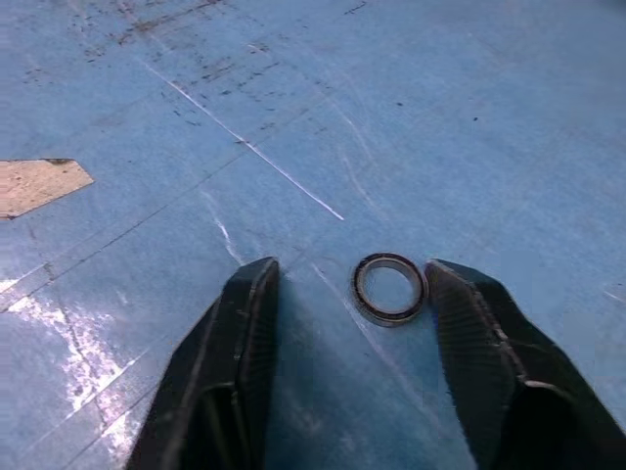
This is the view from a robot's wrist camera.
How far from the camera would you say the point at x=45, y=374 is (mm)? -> About 85 mm.
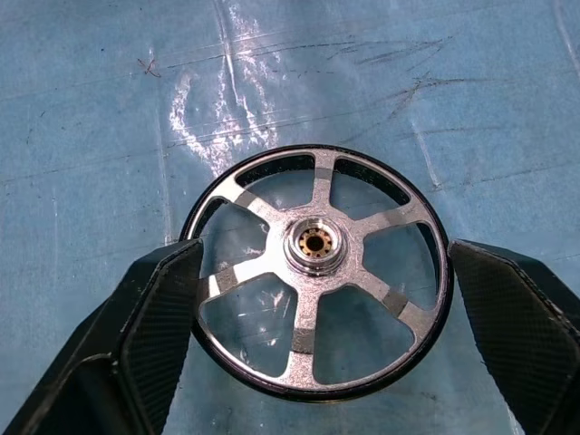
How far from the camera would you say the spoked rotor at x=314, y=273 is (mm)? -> About 105 mm.
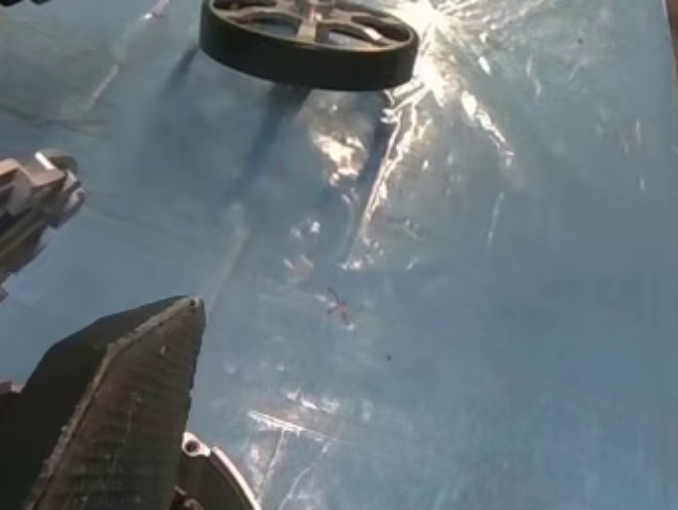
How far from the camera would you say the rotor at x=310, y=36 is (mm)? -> About 269 mm.
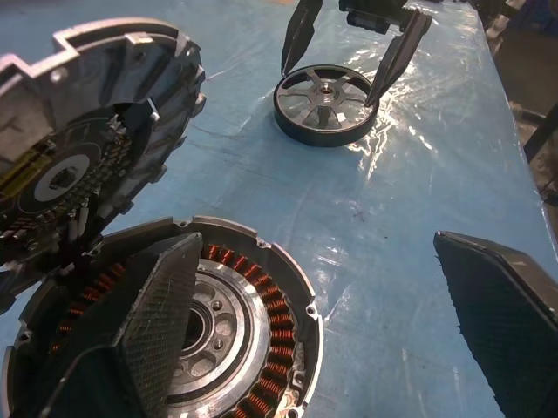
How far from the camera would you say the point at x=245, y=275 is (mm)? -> About 131 mm.
